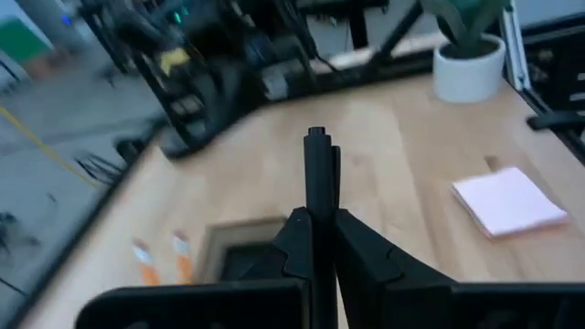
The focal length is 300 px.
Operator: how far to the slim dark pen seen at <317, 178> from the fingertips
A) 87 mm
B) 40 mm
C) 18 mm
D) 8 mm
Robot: C
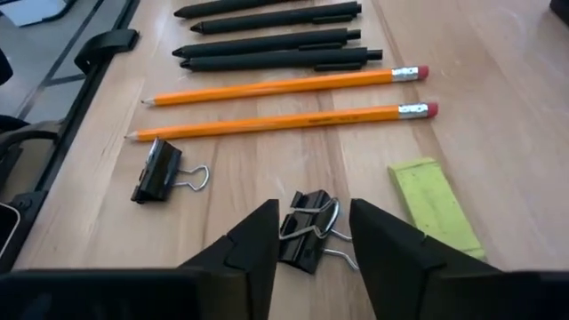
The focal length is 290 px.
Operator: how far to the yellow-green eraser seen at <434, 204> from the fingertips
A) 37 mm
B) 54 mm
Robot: B
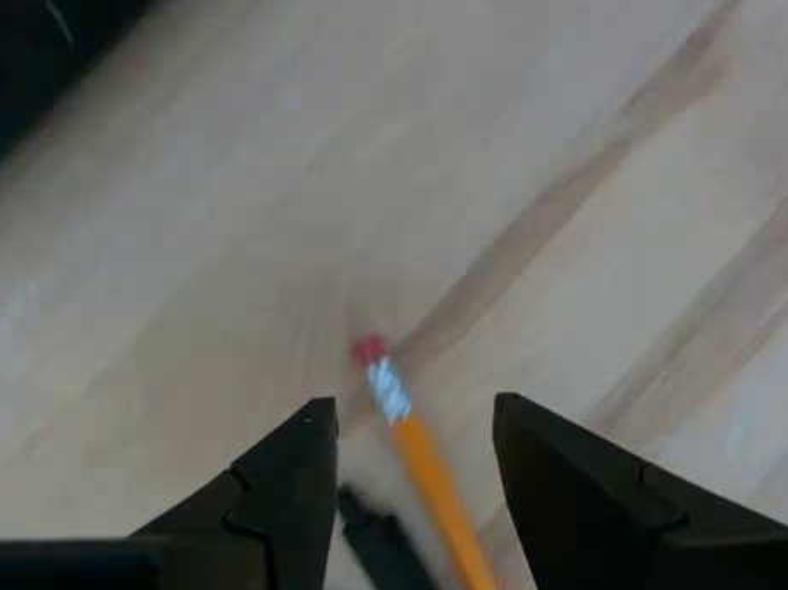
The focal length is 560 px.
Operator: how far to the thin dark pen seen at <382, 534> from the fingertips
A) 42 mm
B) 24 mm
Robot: A
